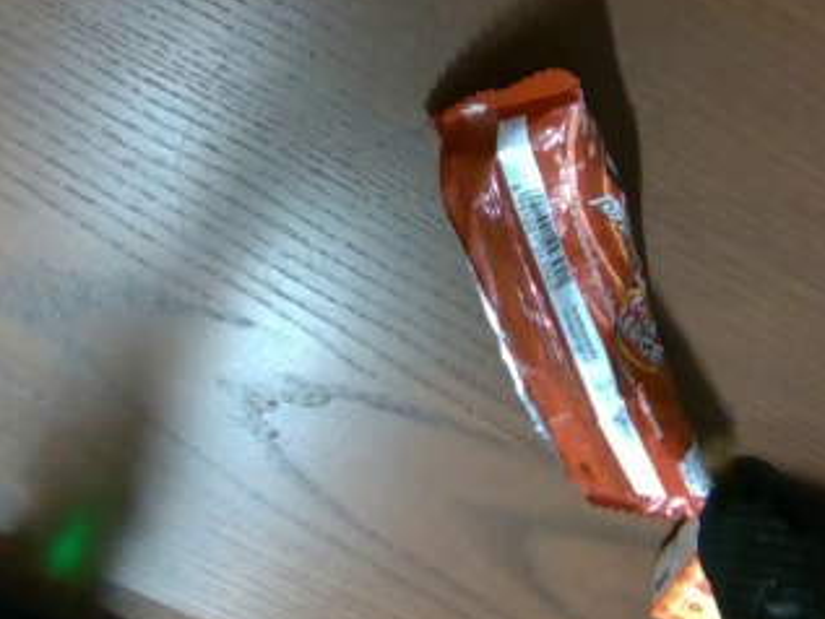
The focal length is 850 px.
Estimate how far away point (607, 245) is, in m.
0.243
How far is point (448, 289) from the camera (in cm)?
28.6
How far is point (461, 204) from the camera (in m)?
0.244
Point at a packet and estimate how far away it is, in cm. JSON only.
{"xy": [529, 178], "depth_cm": 23.4}
